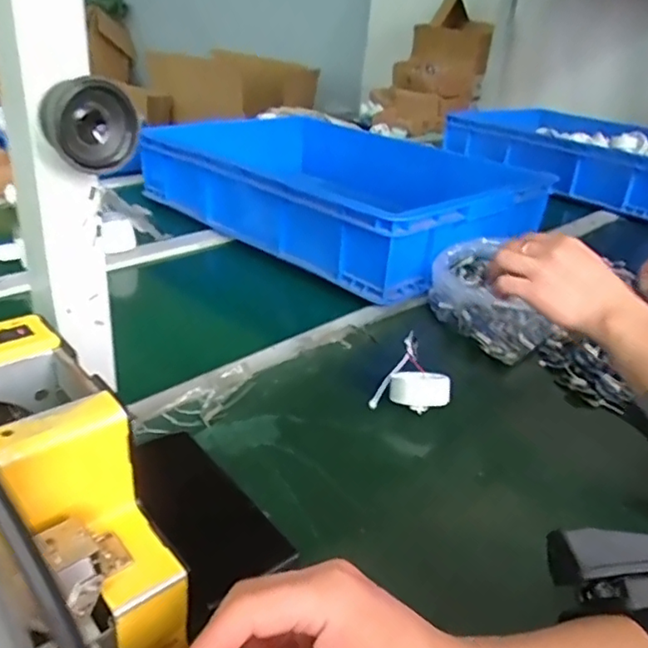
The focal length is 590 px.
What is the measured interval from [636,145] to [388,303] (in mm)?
1019

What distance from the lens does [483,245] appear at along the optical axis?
32.81 inches

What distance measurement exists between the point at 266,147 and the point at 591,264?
86.2 cm

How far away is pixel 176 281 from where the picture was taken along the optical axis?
3.193ft

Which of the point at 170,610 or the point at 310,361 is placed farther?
the point at 310,361

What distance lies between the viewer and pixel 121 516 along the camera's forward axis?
1.027 feet

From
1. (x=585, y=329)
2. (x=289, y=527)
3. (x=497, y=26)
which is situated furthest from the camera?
(x=497, y=26)

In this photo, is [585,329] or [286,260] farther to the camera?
[286,260]

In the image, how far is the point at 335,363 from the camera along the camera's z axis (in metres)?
0.616

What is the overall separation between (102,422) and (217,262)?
2.153 ft

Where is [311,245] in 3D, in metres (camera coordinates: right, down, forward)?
(-0.017, -0.107, 0.809)

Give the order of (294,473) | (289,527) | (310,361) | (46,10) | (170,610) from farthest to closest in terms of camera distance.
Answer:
(310,361), (294,473), (289,527), (46,10), (170,610)

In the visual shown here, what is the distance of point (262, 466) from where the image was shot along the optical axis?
0.478 m

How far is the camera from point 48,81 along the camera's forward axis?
0.344 meters

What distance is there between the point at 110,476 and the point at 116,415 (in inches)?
1.43

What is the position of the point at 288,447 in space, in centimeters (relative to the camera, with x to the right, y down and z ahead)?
(-3.1, 10.7, 50.4)

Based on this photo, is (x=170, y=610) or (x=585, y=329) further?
(x=585, y=329)

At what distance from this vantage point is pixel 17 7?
0.323 m

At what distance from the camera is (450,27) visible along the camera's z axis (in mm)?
2292

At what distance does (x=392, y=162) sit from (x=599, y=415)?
72.8 cm

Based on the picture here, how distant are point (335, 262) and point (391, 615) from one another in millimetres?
569

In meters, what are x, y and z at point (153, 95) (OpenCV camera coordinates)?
(-0.719, -0.962, 2.503)

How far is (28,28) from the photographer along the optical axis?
0.330m
